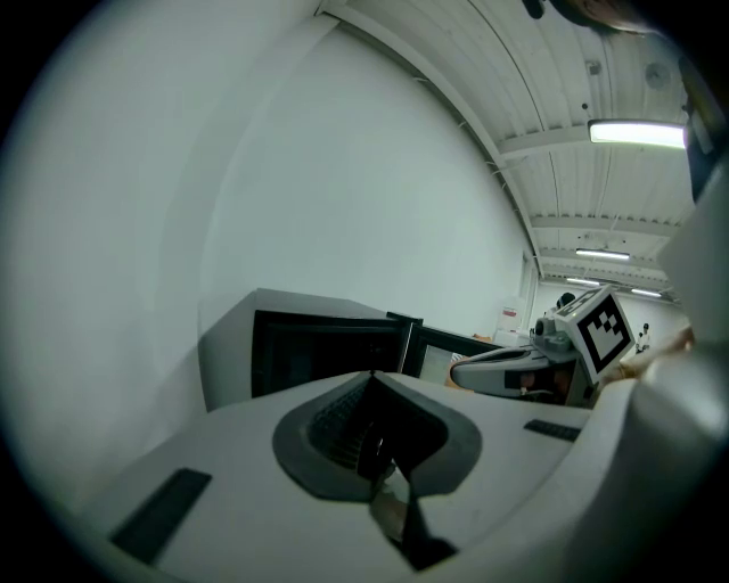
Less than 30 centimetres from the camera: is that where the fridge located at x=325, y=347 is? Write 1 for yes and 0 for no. 0
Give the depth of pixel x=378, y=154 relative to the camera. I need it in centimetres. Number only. 72.9
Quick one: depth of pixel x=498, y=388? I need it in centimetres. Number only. 13.6
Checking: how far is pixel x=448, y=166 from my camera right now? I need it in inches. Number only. 41.4
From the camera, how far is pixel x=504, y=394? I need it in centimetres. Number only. 13.3
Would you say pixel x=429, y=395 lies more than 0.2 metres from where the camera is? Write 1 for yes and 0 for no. 0
